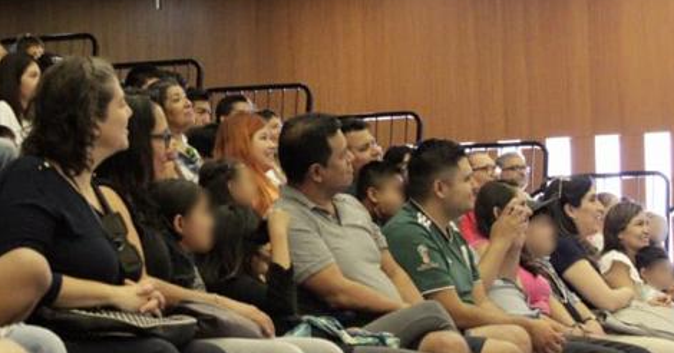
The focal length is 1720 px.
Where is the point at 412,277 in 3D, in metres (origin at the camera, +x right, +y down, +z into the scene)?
(0.24, 0.33, 5.57)

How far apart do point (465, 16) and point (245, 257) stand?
9087 millimetres

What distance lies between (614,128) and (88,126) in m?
10.0

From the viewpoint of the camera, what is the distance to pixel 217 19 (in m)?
14.3

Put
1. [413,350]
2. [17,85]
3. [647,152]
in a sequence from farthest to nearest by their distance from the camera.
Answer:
1. [647,152]
2. [17,85]
3. [413,350]

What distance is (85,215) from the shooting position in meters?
3.78

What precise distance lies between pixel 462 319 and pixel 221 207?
3.76 ft

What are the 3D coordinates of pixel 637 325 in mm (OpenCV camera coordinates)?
(1211, 603, 7066)

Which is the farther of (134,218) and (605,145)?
(605,145)

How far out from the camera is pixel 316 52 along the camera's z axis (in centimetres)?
1411

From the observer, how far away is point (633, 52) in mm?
13433

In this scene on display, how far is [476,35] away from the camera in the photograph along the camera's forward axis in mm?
13728

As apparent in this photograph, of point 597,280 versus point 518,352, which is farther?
point 597,280

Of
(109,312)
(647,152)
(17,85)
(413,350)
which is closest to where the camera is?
(109,312)

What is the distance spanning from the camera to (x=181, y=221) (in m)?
4.45

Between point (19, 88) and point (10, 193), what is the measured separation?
10.2ft

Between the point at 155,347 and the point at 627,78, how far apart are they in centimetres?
1031

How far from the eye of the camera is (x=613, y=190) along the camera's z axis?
13035mm

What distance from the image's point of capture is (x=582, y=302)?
7.06m

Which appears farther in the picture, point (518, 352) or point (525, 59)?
point (525, 59)

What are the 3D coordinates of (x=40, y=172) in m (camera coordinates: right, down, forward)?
(-0.65, -0.01, 3.73)

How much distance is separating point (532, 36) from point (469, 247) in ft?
25.4

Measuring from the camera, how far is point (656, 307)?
7180 millimetres
